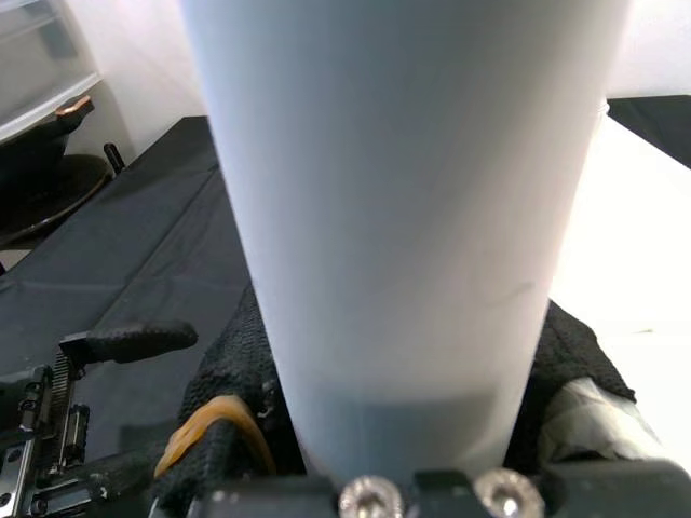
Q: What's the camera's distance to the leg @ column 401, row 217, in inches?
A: 1.9
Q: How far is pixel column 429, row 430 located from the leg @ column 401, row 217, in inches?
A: 1.5
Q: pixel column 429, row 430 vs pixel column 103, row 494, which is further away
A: pixel column 103, row 494
